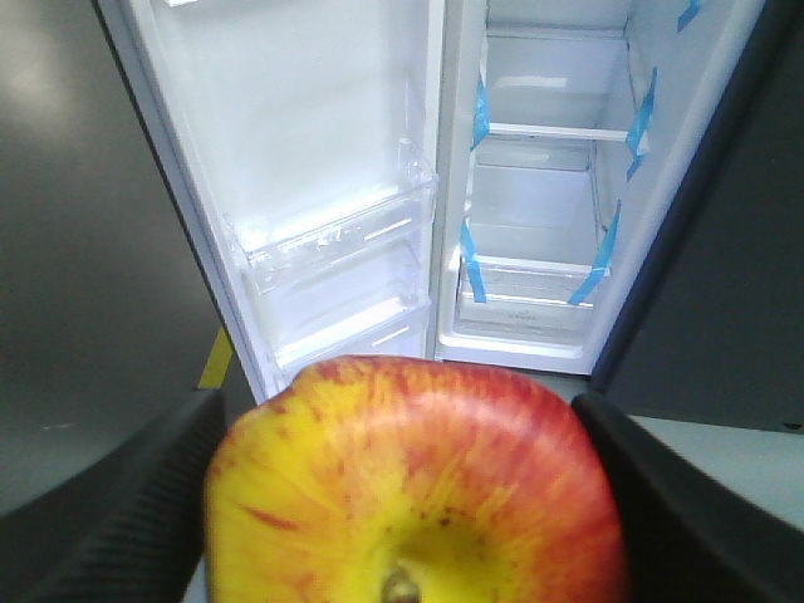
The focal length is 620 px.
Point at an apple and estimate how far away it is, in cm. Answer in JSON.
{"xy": [416, 478], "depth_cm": 9.1}
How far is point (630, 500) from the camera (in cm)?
9.7
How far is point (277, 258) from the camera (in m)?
0.670
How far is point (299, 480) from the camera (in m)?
0.088
